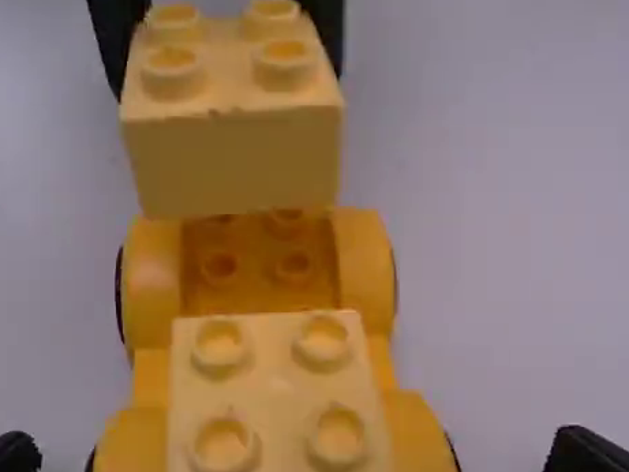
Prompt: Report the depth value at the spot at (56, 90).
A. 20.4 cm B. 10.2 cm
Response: A. 20.4 cm

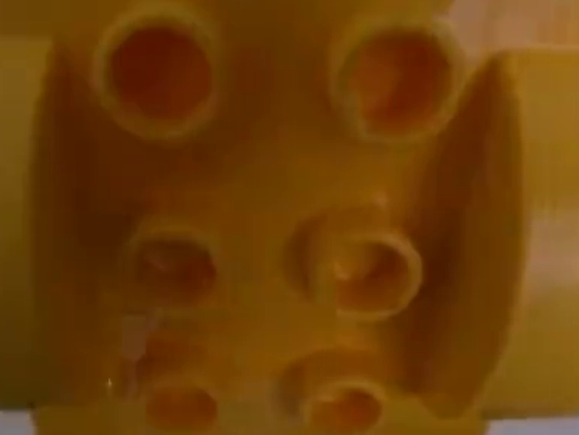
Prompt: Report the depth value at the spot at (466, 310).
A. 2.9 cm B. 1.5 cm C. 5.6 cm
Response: C. 5.6 cm

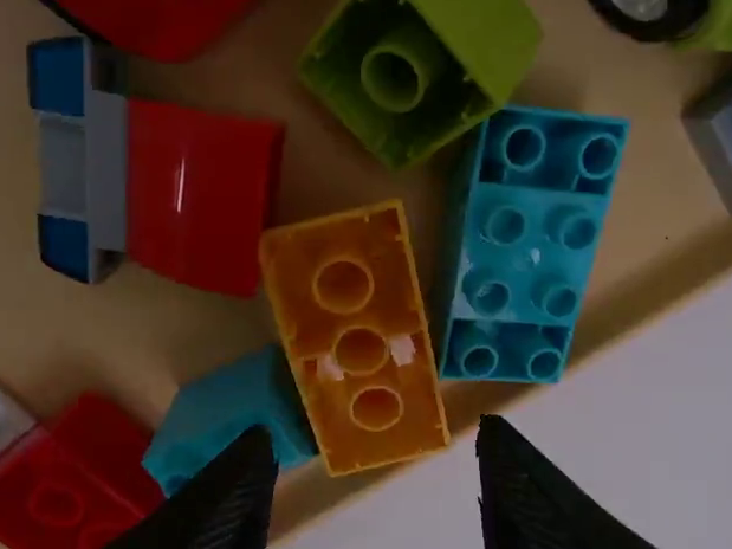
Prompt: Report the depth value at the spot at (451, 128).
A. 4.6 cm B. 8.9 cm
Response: B. 8.9 cm

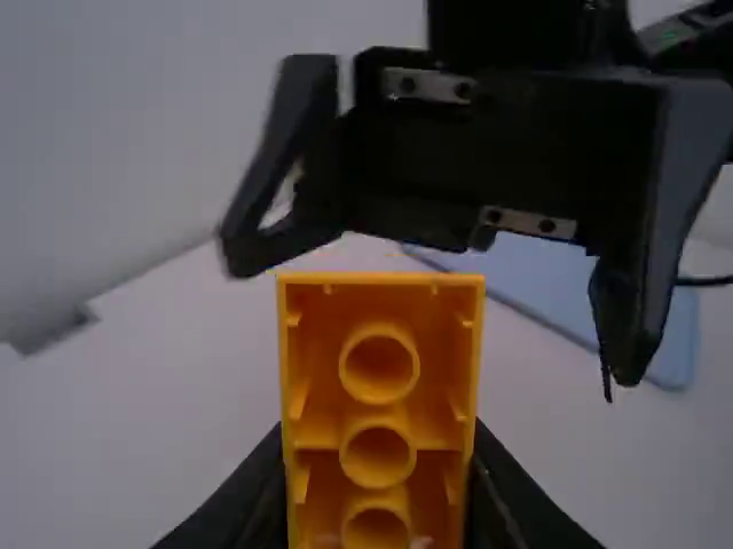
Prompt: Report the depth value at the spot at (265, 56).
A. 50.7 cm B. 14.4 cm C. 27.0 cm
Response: A. 50.7 cm

